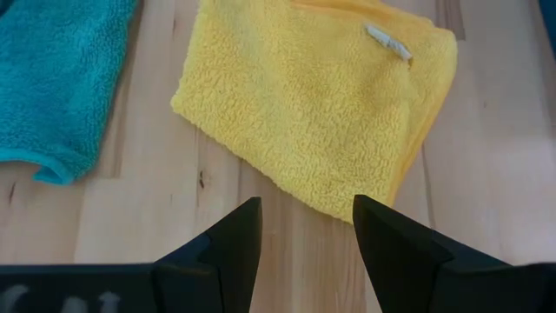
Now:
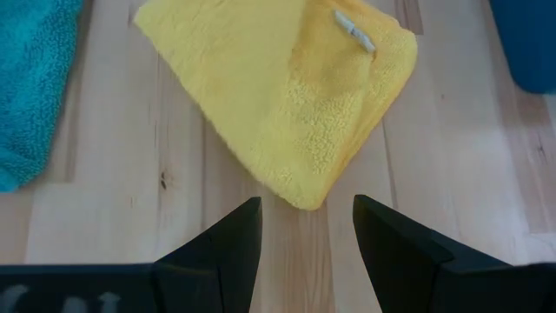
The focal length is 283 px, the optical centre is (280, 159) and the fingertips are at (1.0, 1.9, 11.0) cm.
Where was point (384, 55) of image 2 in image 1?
[423, 59]
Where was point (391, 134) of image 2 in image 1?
[429, 142]
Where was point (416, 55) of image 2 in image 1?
[457, 55]
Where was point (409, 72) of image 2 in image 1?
[452, 75]
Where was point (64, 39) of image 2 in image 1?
[116, 44]
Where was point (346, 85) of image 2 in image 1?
[388, 98]
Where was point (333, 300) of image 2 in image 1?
[364, 302]
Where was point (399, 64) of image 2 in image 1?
[441, 67]
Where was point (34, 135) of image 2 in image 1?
[87, 133]
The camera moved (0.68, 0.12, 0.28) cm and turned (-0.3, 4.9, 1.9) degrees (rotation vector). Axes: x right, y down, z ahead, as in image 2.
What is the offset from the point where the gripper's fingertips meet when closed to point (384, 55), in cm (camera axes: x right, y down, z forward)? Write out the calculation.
Match in image 1: (423, 59)
Lens distortion: small
Corrected for the turn = (423, 59) rotated by (0.3, -4.9, -1.9) degrees = (391, 57)
Disparity in x = 391 - 384 = 7 px, too small to triangulate
Depth ~ 18.9 cm
Right of the camera = (x - centre x) * depth / focal length = (384 - 280) * 18.9 / 283 = 6.9 cm
Down from the camera = (y - centre y) * depth / focal length = (55 - 159) * 18.9 / 283 = -6.9 cm
From the fingertips = (right, down, depth) - fingertips = (6.9, -6.9, 18.9) - (1.0, 1.9, 11.0) = (5.9, -8.8, 7.9) cm
If I closed now, would that point be between the fingertips? no
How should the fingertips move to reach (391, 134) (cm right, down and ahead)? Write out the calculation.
Match in image 1: (429, 142)
Lens distortion: small
Corrected for the turn = (429, 142) rotated by (0.3, -4.9, -1.9) degrees = (399, 137)
Disparity in x = 399 - 391 = 8 px, too small to triangulate
Depth ~ 19.4 cm
Right of the camera = (x - centre x) * depth / focal length = (391 - 280) * 19.4 / 283 = 7.6 cm
Down from the camera = (y - centre y) * depth / focal length = (134 - 159) * 19.4 / 283 = -1.7 cm
From the fingertips = (right, down, depth) - fingertips = (7.6, -1.7, 19.4) - (1.0, 1.9, 11.0) = (6.6, -3.6, 8.4) cm
If I closed now, would that point be between the fingertips? no
